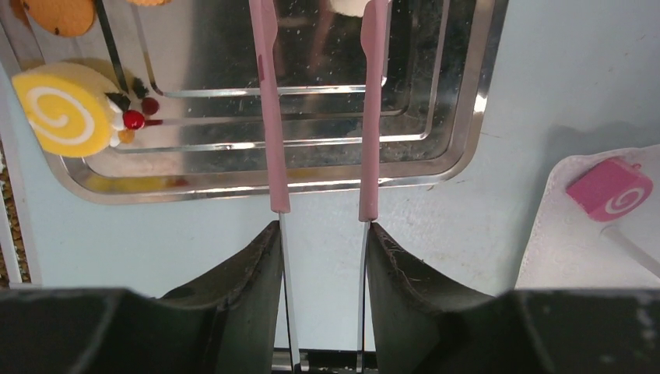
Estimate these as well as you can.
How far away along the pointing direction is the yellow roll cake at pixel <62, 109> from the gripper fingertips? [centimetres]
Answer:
9.5 cm.
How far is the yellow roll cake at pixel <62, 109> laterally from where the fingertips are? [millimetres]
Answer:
Left 172 mm.
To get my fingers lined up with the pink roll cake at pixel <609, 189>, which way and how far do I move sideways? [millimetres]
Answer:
Right 265 mm.
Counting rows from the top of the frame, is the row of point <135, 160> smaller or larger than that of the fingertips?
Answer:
Smaller.
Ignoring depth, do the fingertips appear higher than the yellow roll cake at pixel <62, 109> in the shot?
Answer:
No.
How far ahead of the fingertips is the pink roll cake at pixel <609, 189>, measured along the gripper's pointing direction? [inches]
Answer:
4.6 in.
